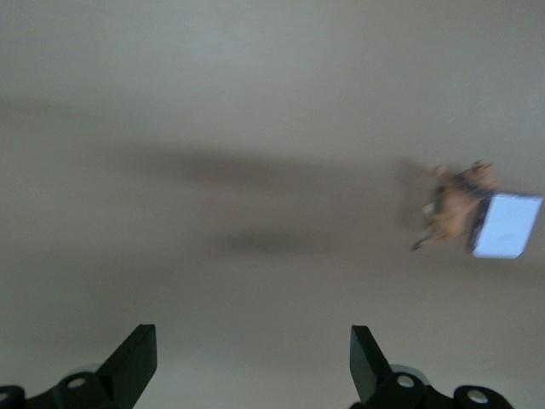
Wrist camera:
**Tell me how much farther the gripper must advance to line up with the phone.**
27.0 centimetres

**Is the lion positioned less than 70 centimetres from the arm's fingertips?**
yes

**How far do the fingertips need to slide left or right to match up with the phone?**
right: 31.4 centimetres

